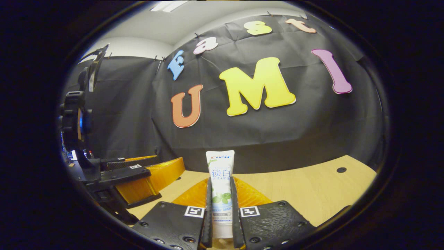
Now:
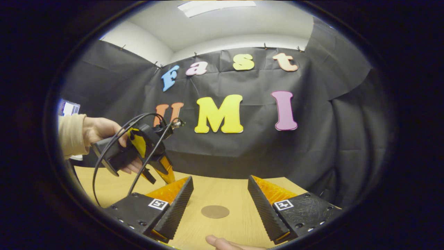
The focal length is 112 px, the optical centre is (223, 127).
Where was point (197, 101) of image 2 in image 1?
[220, 76]
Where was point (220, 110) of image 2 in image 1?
[255, 80]
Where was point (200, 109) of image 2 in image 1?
[227, 84]
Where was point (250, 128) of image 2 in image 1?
[304, 96]
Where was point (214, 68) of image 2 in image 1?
[226, 39]
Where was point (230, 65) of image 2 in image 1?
[244, 32]
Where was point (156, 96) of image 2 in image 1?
[167, 88]
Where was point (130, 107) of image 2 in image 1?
[141, 108]
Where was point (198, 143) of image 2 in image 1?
[236, 130]
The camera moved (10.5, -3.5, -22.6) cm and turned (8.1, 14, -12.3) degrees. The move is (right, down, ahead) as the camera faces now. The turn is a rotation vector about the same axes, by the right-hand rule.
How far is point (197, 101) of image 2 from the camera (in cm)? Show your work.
Match in image 1: (220, 76)
Lens distortion: too large to triangulate
Estimated depth ≈ 86.6 cm
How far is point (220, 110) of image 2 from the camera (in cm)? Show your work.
Match in image 1: (255, 80)
Lens distortion: too large to triangulate
Estimated depth ≈ 79.4 cm
